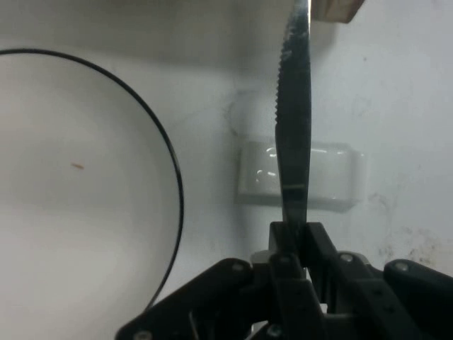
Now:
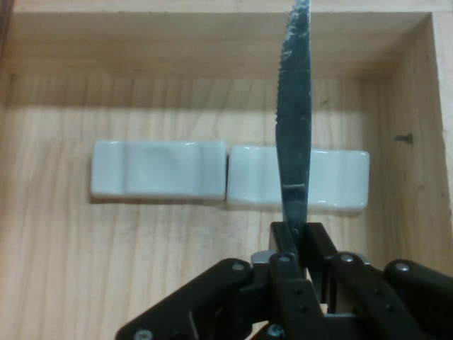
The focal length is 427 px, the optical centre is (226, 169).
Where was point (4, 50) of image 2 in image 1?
out of view
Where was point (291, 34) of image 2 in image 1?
moved
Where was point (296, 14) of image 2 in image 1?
moved
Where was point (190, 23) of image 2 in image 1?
out of view
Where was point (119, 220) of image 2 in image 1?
out of view
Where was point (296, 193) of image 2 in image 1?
moved
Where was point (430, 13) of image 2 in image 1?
out of view
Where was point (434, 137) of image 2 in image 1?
out of view
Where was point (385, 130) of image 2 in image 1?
out of view
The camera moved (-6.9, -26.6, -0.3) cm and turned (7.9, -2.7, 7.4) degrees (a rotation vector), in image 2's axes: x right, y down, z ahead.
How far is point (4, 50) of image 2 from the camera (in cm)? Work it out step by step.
Same point in image 1: out of view, so can't triangulate
Estimated depth ≈ 35.3 cm
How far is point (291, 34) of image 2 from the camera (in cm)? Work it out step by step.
Same point in image 1: it moved, so can't triangulate
Estimated depth ≈ 16.9 cm
